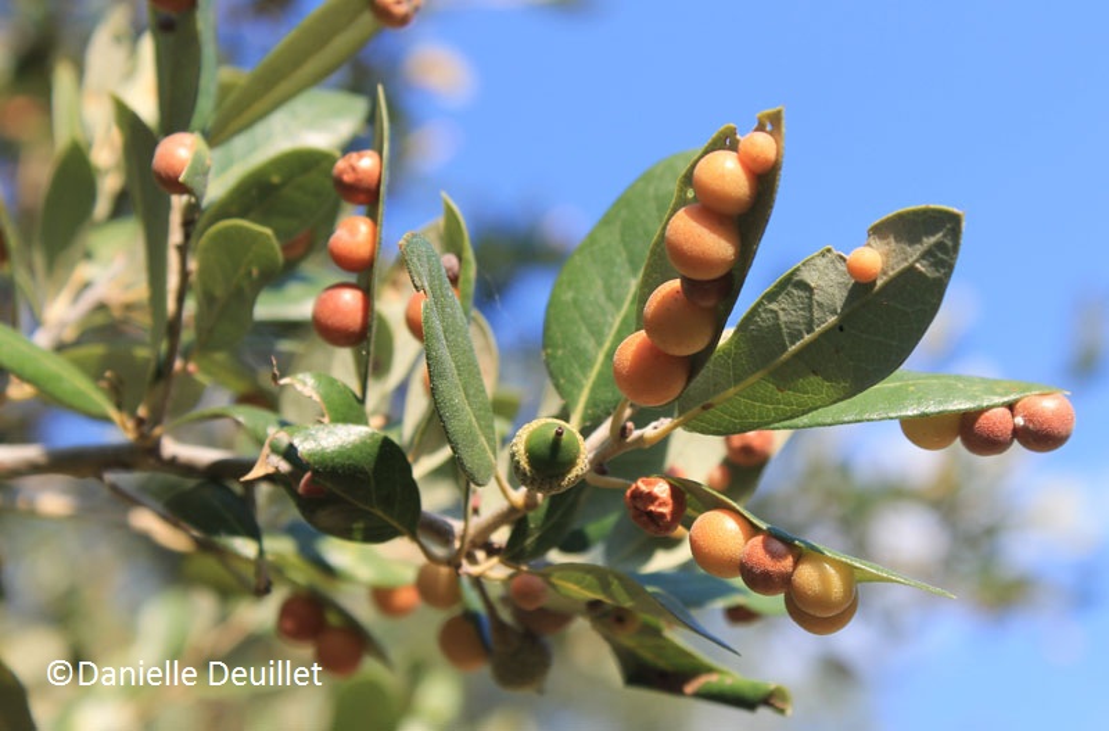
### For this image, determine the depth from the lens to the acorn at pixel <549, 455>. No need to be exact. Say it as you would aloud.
Twenty centimetres.

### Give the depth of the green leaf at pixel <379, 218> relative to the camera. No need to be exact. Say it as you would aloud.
Twenty-two centimetres.

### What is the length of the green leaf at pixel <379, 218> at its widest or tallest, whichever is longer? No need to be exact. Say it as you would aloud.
Four centimetres.

